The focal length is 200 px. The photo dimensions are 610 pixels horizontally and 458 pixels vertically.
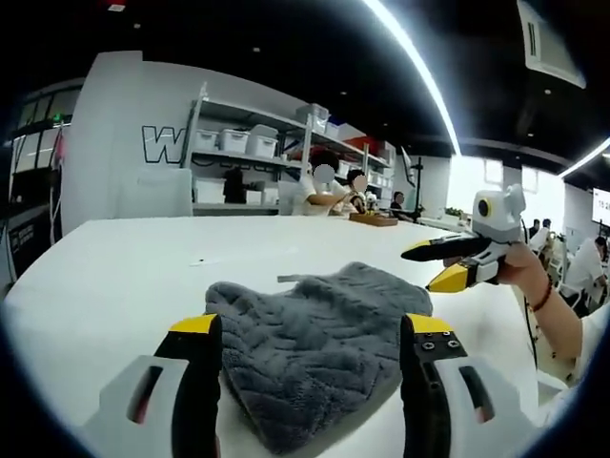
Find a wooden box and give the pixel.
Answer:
(374, 219)

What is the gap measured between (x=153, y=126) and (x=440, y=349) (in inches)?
105.97

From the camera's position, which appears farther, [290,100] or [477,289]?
[290,100]

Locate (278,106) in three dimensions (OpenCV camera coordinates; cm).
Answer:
(-46.7, -190.0, 270.5)

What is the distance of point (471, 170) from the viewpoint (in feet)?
12.625

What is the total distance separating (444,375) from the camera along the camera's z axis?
0.052 m

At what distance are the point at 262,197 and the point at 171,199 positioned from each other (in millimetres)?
976

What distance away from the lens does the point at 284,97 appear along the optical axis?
8.980 feet

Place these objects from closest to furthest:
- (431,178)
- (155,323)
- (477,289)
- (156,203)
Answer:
(155,323) → (477,289) → (156,203) → (431,178)

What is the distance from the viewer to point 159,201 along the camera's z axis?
3.297 ft

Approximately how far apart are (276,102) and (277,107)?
0.086 m

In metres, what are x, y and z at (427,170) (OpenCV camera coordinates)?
(3.198, -1.574, 4.605)

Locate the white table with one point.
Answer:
[115, 277]

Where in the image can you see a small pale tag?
(285, 279)

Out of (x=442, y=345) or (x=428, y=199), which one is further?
(x=428, y=199)

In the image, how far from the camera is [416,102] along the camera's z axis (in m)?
2.495

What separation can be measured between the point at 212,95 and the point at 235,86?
399 mm

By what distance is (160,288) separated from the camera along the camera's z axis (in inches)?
11.81

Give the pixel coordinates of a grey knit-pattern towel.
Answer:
(315, 334)

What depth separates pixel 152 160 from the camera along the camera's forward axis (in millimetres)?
1671

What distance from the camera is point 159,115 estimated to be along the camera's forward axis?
5.272 feet
